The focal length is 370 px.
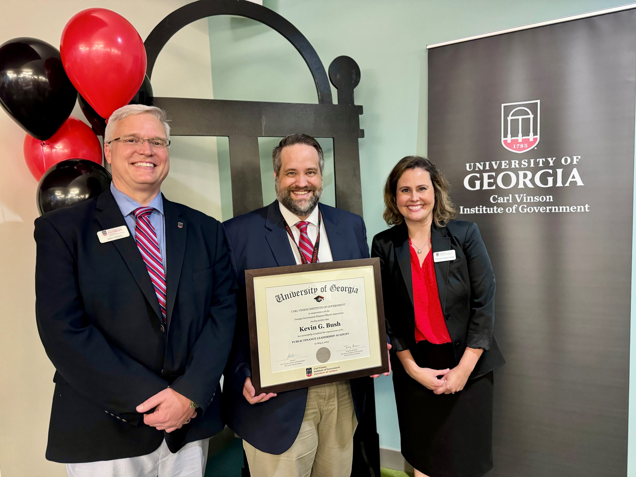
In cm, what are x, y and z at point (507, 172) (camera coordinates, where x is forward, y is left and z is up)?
(228, -117, 41)

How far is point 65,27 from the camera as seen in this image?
1.65m

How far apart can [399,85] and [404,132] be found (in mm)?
331

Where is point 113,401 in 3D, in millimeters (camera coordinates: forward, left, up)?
(1254, 699, -555)

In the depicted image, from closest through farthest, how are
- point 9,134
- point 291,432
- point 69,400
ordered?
point 69,400 < point 291,432 < point 9,134

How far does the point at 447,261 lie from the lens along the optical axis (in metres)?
1.88

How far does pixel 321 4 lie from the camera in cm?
279

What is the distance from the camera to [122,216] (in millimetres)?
1385

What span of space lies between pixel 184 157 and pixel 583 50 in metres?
2.77

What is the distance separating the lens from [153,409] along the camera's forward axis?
1303mm

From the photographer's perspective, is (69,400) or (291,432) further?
(291,432)

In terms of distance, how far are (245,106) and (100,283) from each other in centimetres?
135

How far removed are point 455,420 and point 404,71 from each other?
2.26m

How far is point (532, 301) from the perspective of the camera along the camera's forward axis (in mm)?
2283

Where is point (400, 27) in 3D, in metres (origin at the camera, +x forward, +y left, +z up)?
(2.61, -0.59, 1.50)

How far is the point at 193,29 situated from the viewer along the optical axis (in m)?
3.05

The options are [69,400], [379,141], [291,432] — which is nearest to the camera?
[69,400]

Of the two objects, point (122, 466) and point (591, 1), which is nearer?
point (122, 466)

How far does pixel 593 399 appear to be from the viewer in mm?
2191

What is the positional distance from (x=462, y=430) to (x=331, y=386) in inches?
30.9

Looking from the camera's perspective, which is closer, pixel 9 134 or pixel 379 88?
pixel 9 134

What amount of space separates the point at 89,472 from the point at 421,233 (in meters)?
1.75

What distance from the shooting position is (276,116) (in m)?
2.25
